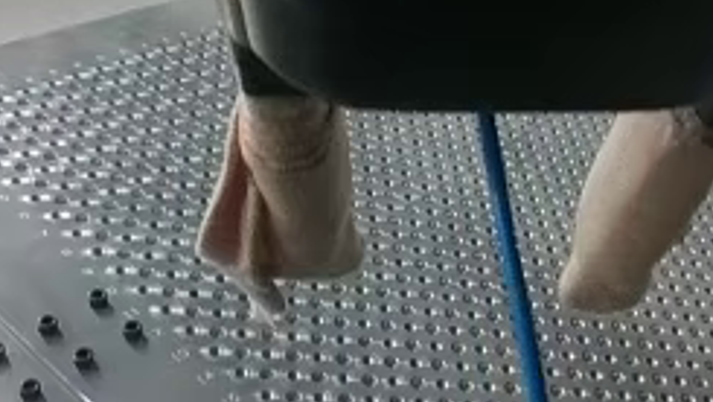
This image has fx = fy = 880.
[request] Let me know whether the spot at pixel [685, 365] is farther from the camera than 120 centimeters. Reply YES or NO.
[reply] NO
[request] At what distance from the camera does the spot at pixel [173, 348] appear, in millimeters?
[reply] 487 millimeters
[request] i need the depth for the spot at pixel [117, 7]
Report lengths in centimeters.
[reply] 209.1 centimeters
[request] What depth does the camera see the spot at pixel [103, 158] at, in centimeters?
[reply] 60.0 centimeters
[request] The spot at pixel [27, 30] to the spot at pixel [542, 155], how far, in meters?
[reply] 1.524 meters
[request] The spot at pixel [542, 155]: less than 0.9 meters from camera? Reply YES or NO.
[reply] YES
